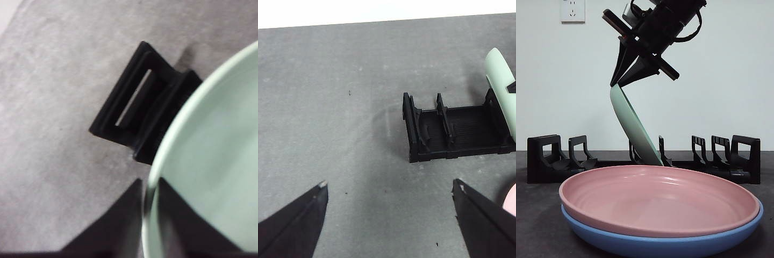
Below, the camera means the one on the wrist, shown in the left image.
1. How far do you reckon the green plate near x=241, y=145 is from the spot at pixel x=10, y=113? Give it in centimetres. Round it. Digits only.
48
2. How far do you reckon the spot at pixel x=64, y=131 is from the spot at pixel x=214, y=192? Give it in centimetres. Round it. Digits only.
31
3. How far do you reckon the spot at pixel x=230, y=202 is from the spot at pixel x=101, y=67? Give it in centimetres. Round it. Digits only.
30
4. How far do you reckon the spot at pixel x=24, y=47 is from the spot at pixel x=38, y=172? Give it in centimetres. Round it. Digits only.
28
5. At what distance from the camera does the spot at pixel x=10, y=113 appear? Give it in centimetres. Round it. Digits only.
51
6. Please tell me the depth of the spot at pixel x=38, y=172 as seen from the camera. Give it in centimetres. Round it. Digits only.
43
